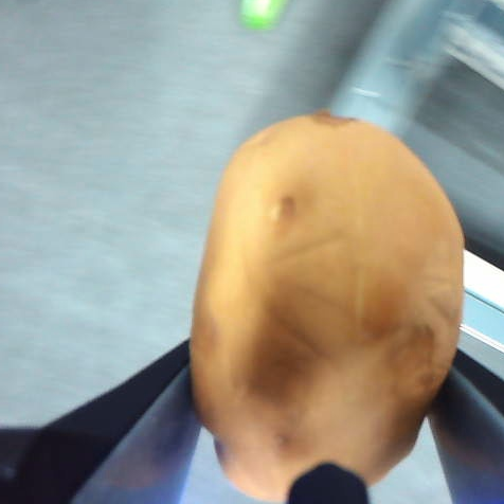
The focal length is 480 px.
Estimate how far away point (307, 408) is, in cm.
9.0
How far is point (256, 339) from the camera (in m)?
0.088
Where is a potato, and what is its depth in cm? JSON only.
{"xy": [329, 336], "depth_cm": 8.7}
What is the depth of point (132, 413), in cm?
9.3
